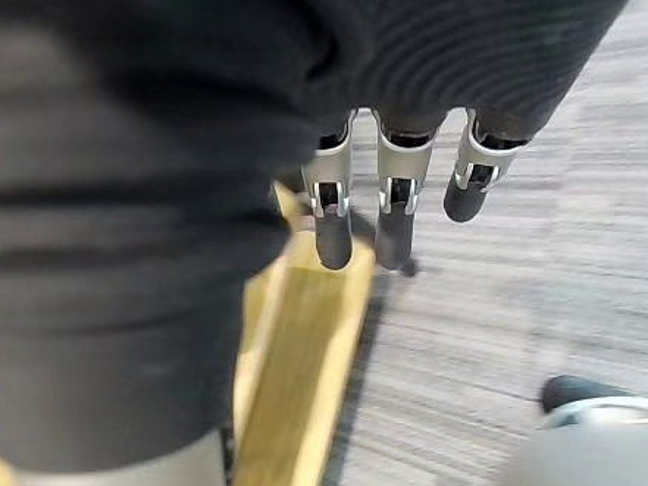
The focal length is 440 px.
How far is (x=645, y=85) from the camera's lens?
53.5 cm

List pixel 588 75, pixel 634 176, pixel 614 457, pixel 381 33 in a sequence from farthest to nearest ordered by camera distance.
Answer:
pixel 588 75 > pixel 634 176 > pixel 614 457 > pixel 381 33

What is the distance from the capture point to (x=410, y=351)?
0.605m

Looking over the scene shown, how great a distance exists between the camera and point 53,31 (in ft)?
0.128

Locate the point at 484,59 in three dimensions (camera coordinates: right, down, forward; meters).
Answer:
(0.029, -0.033, 0.080)

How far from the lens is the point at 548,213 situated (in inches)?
21.82

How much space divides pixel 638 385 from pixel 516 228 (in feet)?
0.767

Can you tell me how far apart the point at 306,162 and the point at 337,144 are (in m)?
0.072

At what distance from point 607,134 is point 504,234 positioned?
177mm

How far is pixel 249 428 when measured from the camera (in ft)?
1.922

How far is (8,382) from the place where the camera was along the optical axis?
0.170ft

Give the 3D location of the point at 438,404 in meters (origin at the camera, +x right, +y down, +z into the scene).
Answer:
(0.152, 0.214, 0.561)

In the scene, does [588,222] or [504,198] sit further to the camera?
[504,198]

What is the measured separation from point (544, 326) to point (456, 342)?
0.374ft

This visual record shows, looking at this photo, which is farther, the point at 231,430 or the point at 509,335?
the point at 509,335

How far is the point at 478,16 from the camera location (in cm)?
6.9

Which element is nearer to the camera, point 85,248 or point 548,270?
point 85,248

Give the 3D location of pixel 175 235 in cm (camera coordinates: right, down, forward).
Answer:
(-1.6, -0.1, 5.1)

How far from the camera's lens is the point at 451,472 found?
0.527 meters

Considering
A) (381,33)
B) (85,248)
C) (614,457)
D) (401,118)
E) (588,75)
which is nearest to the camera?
(85,248)

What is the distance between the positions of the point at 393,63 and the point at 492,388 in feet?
1.764

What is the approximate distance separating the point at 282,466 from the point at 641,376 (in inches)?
17.19

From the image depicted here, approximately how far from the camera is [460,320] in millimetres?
577
